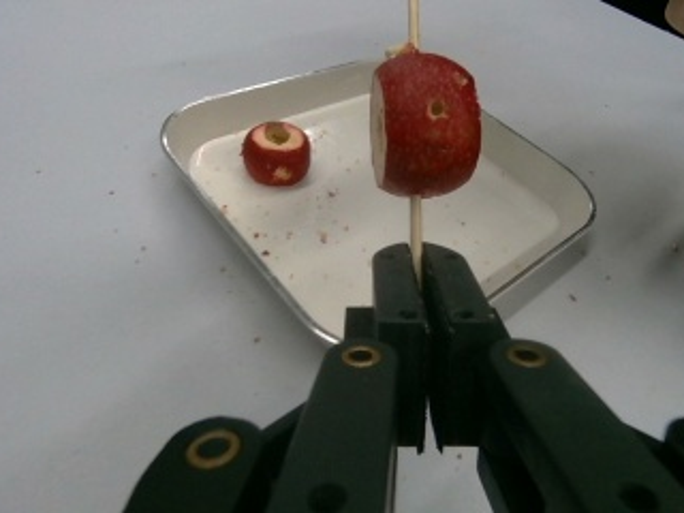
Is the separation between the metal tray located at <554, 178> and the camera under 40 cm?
Yes
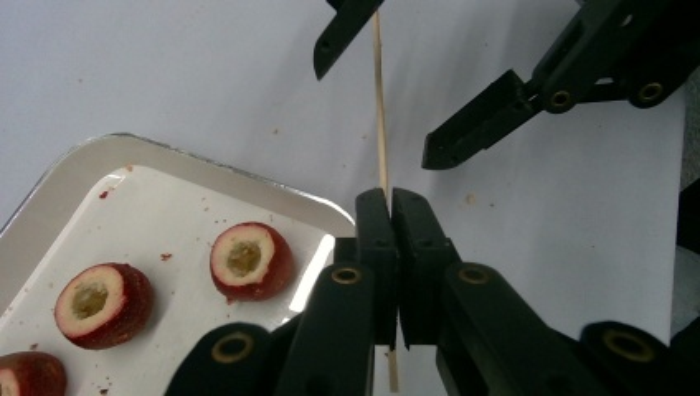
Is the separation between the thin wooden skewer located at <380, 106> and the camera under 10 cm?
No
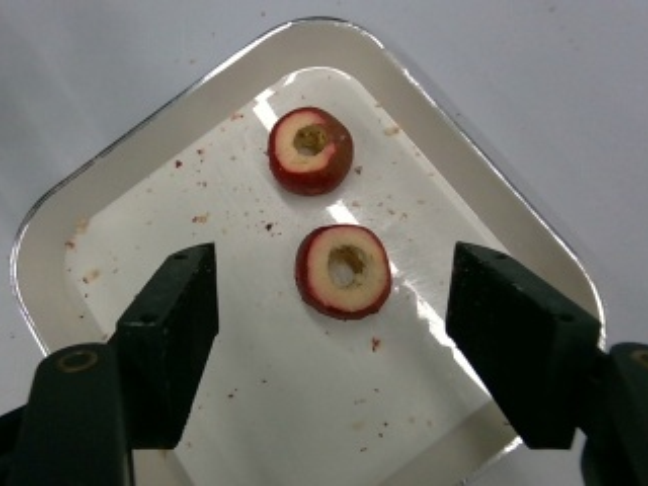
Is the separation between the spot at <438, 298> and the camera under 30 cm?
Yes
